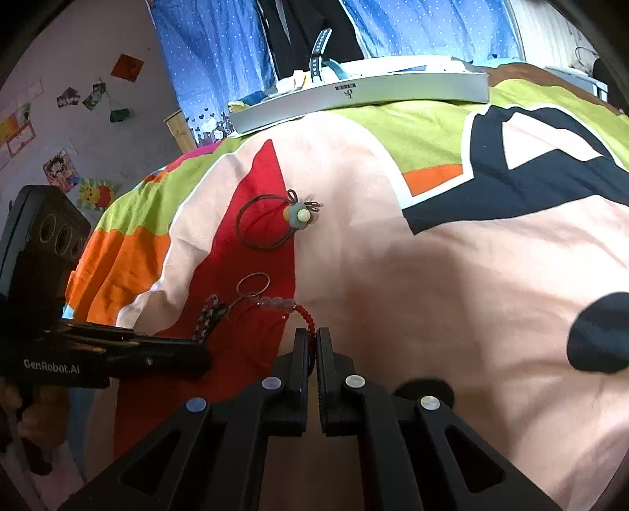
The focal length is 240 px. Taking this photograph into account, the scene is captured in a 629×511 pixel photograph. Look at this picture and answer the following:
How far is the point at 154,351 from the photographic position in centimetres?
10.7

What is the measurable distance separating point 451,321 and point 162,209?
431 mm

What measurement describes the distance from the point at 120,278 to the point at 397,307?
12.11 inches

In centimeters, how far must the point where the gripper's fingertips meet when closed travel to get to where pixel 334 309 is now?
3.4

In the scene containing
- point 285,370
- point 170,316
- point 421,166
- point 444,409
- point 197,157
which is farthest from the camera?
point 197,157

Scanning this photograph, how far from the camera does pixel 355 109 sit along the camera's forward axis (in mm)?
226

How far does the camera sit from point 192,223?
0.250m

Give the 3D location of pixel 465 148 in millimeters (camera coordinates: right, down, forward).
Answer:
(131, -106, 153)

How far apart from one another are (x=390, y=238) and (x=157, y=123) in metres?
2.600

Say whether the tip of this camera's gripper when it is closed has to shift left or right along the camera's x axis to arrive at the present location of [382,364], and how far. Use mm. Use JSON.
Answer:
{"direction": "right", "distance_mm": 36}

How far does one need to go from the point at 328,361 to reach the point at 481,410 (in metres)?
0.071

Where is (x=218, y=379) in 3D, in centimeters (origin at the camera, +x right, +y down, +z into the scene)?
(-5.6, 6.5, 13.1)

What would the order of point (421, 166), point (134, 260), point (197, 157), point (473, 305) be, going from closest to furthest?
point (473, 305), point (421, 166), point (134, 260), point (197, 157)

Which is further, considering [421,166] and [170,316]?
[170,316]

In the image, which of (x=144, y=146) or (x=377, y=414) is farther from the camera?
(x=144, y=146)

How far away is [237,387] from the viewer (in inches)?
4.93

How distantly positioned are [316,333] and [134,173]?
237.0cm

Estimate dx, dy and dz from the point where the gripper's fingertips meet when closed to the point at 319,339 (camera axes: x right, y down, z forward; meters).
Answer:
(0.003, -0.006, -0.020)

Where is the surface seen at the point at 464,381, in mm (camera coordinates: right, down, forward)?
(69, 49, 84)

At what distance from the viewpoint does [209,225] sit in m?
0.243

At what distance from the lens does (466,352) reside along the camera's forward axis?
9.3cm

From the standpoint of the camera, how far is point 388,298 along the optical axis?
0.460 ft

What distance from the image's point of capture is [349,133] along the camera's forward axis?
21.1 centimetres

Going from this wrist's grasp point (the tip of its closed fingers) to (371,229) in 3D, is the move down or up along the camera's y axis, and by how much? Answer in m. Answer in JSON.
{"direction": "up", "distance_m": 0.070}

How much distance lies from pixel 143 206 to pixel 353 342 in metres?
0.516

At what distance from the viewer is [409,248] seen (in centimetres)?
15.4

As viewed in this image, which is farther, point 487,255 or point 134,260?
point 134,260
